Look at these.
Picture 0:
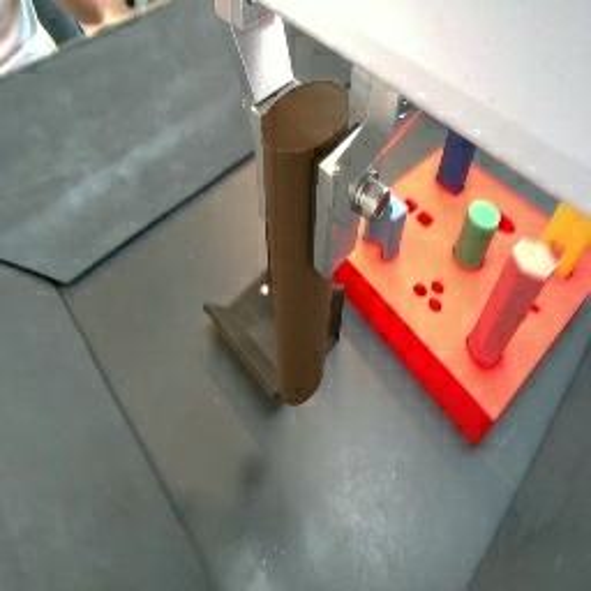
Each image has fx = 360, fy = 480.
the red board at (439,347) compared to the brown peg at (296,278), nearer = brown peg
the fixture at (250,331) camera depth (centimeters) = 43.1
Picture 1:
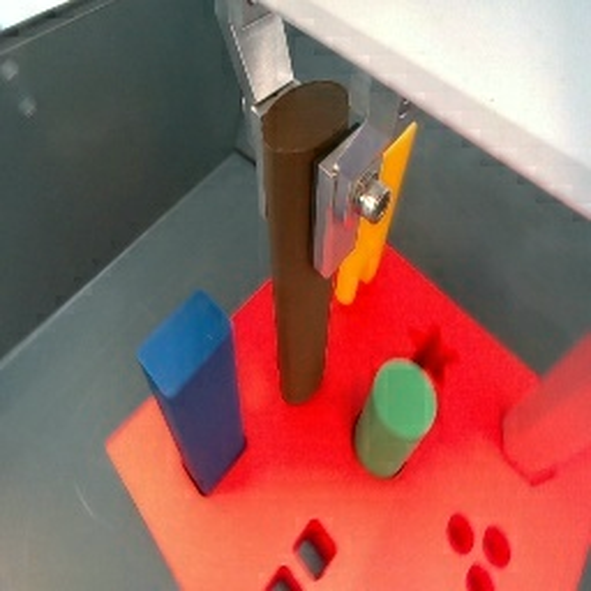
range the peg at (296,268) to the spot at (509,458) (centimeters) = 17.5
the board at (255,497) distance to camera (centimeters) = 20.7
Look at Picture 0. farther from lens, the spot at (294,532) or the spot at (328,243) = spot at (294,532)
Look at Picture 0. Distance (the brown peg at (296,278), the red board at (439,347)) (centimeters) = 26.3
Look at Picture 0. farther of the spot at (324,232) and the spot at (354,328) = spot at (354,328)
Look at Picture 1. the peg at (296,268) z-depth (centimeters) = 14.9
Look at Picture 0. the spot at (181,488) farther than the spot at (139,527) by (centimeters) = 4.9
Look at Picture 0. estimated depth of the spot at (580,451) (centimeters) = 32.9
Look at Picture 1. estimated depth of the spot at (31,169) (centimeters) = 26.9
